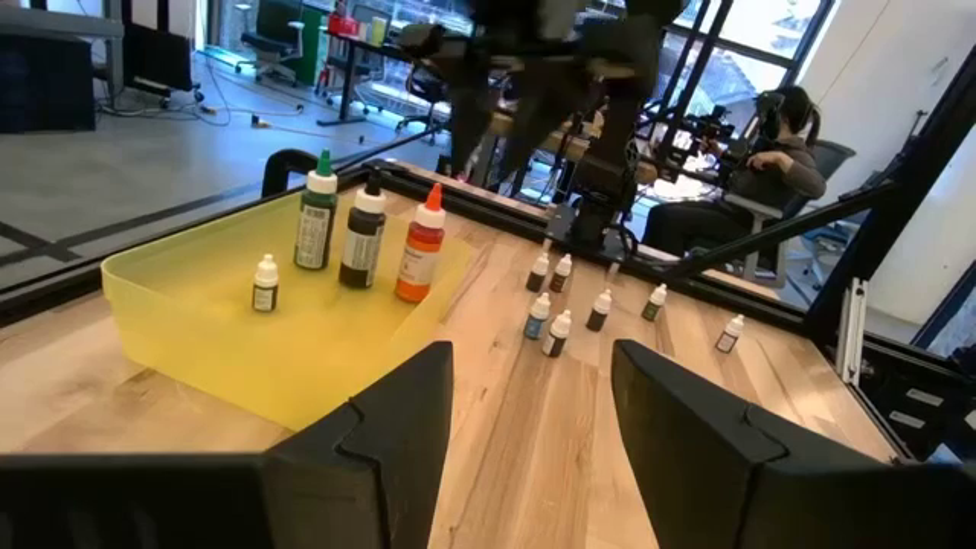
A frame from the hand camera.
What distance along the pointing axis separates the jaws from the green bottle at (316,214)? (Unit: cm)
36.9 cm.

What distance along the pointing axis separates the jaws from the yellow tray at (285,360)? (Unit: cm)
16.0 cm.

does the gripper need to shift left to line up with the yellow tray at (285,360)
Yes.

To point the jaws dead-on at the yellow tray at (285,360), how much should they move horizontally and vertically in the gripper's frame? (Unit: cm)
Left 13.2 cm, down 8.9 cm.

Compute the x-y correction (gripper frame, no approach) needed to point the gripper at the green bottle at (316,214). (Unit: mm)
Left 179 mm, down 47 mm.

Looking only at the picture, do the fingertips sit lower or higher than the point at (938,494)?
Higher.

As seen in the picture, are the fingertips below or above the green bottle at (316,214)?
Below.

